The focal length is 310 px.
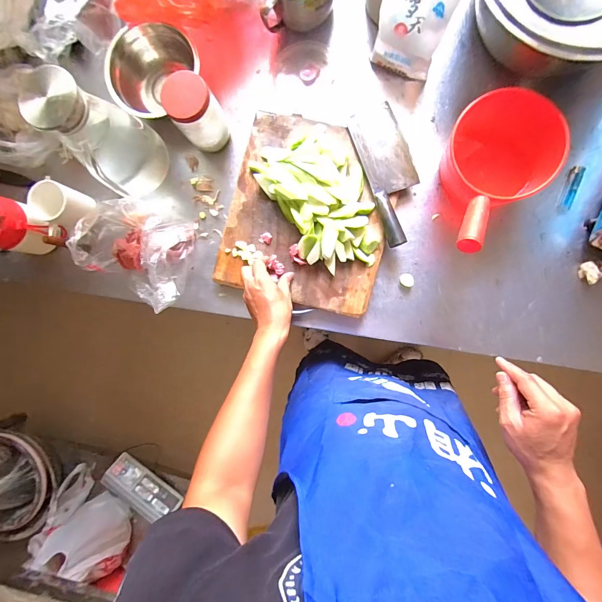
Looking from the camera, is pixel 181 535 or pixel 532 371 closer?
pixel 181 535

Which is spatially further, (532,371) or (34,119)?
(532,371)

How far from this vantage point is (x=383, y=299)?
2.059ft

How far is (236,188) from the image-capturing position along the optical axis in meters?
0.64

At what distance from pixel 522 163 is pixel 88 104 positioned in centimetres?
71.9

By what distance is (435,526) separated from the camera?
254 mm

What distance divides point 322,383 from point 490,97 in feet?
1.92

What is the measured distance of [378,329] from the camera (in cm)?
63.7

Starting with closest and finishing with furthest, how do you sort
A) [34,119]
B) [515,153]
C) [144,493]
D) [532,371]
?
[34,119], [515,153], [144,493], [532,371]

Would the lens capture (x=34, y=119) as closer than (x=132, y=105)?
Yes

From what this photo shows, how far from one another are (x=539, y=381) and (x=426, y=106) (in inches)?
20.91

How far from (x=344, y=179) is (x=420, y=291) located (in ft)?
0.86

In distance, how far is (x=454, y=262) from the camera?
1.992 ft

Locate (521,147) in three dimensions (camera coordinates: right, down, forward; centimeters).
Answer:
(38.3, -26.6, 54.7)

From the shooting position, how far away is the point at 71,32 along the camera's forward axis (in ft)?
1.89

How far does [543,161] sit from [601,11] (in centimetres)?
22.3

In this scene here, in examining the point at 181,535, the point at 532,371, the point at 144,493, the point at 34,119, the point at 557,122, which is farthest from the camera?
the point at 532,371

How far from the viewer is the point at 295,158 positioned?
0.59 m

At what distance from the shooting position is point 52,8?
0.54m

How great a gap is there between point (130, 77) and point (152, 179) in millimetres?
202

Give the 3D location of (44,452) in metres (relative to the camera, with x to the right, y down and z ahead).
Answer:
(-1.034, 0.613, 1.270)

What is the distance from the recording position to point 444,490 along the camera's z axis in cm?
30.0

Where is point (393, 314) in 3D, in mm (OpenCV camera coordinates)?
(185, 26, 629)
